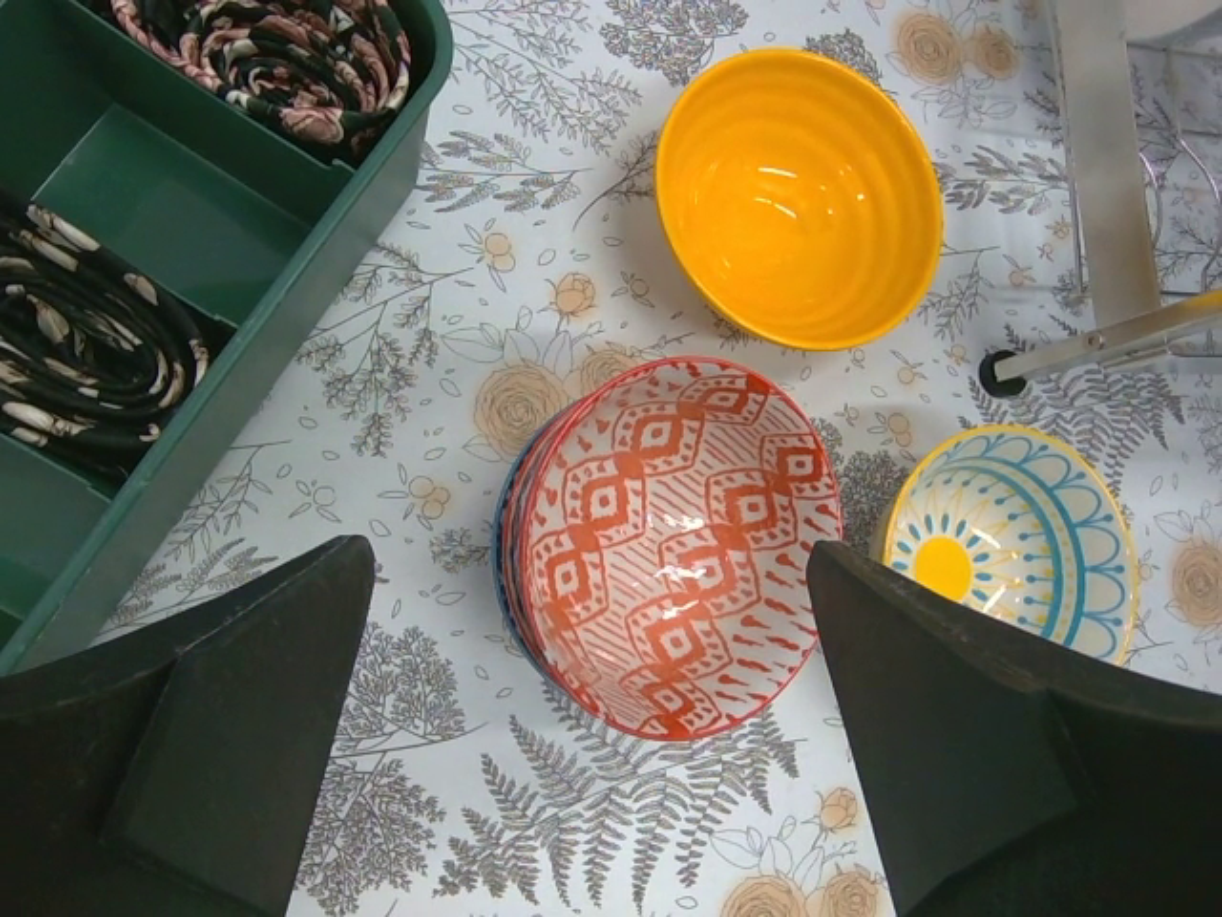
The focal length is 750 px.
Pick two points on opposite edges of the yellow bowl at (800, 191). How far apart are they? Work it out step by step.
Actual span ≈ 12.6 cm
Opposite edges: (709, 70), (889, 330)
Apparent span = √((889 - 709)² + (330 - 70)²) = 316 px
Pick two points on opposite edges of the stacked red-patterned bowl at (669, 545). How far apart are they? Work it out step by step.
Actual span ≈ 11.6 cm
Opposite edges: (553, 678), (801, 413)
Apparent span = √((801 - 553)² + (678 - 413)²) = 363 px
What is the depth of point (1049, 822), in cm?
7.2
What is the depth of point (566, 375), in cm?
31.7
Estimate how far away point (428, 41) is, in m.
0.234
